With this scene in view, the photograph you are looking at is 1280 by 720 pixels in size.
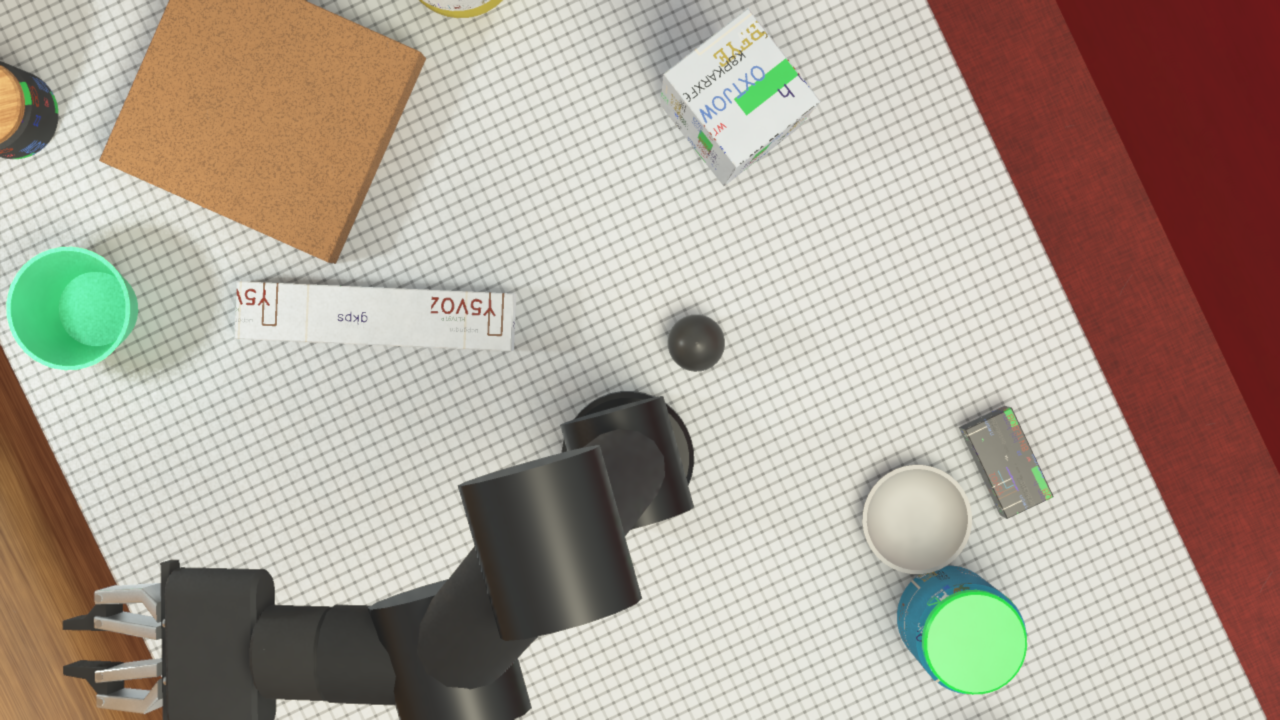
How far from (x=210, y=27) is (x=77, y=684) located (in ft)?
1.584

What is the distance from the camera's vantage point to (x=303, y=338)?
1.576 m

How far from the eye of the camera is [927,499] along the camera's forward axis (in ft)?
5.278

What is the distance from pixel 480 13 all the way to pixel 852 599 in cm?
52.0

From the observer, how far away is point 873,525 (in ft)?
5.249

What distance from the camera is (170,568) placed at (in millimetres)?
1264

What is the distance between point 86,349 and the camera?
159.1 centimetres

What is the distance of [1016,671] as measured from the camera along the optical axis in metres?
1.477

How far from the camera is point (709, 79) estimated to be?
1399mm

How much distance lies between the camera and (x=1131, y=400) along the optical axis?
229.5 cm

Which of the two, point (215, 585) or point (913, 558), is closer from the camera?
point (215, 585)

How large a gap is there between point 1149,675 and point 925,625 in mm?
234

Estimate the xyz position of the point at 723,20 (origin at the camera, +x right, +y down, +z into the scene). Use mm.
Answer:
(63, -254, 1605)

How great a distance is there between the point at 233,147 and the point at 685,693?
1.727ft

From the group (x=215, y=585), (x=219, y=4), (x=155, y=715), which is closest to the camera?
(x=215, y=585)

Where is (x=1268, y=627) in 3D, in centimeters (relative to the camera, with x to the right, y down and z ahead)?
(67.4, 28.7, 230.0)

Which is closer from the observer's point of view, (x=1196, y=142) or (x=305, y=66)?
(x=305, y=66)
